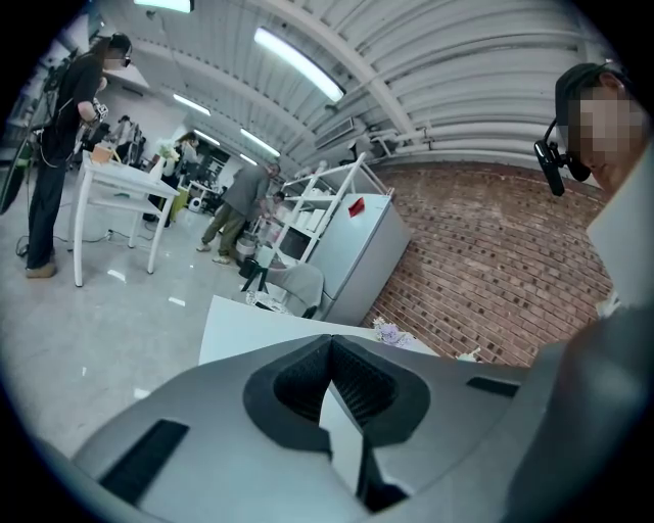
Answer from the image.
range to pixel (234, 307): 0.36 metres
range to pixel (399, 157): 1.87 metres
range to pixel (195, 285): 1.32 metres
